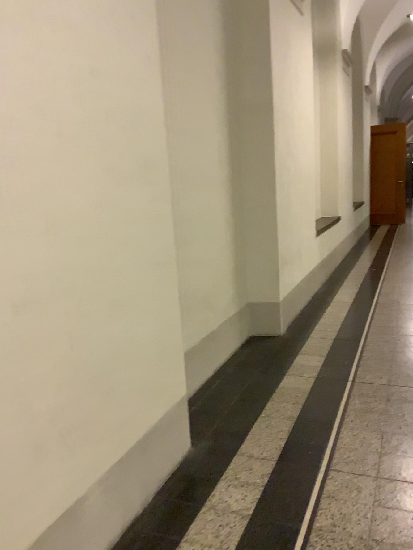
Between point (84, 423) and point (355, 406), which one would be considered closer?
point (84, 423)

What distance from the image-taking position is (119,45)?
5.99 ft

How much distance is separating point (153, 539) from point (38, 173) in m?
1.37

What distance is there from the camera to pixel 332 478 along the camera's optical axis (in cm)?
212

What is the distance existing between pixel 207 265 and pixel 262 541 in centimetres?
186

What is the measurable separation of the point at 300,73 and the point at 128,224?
11.1 feet

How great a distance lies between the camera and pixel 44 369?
148 centimetres

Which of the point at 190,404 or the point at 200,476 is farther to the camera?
the point at 190,404

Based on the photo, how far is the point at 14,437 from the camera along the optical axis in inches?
54.0

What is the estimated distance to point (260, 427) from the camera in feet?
8.55

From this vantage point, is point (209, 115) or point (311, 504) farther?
point (209, 115)

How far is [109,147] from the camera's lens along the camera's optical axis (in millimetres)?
1782

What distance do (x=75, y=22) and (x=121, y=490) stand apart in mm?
1669

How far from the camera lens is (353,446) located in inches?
92.7

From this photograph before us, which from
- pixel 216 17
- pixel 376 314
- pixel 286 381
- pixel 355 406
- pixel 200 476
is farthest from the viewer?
pixel 376 314

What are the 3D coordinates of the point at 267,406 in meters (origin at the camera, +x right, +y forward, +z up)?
(0.35, 2.84, -0.76)

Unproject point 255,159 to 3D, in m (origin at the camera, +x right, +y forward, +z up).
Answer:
(0.40, 3.94, 0.93)

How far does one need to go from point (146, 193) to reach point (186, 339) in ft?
3.99

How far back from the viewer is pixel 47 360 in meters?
1.49

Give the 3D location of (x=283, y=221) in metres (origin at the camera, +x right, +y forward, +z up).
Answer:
(0.65, 4.16, 0.45)

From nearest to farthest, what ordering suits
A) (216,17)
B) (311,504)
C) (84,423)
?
(84,423) < (311,504) < (216,17)

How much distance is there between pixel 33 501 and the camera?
1.44m

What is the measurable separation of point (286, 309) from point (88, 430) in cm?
288
